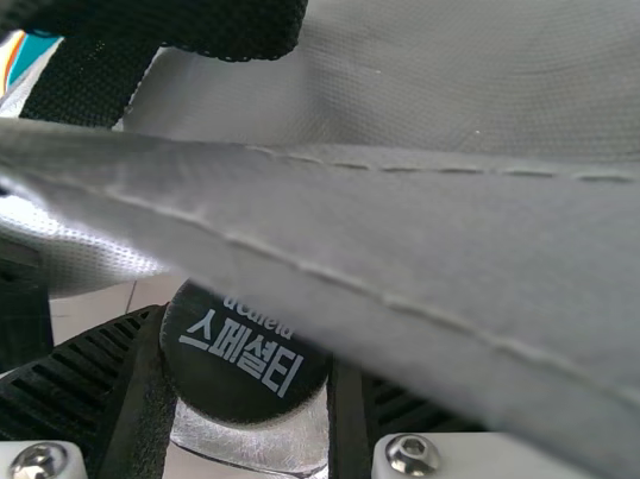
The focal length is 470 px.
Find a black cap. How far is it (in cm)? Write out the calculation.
Position in the image: (242, 369)
Edges: (162, 328), (306, 401)
Size in pixels = √((306 − 162)² + (401 − 328)²) = 161 px
Real size ≈ 3.5 cm
Depth = focal length × real size ÷ size in pixels = 470 × 3.5 ÷ 161 = 10.2 cm
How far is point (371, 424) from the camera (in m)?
0.077
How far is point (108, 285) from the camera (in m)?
0.100
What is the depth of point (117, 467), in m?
0.071
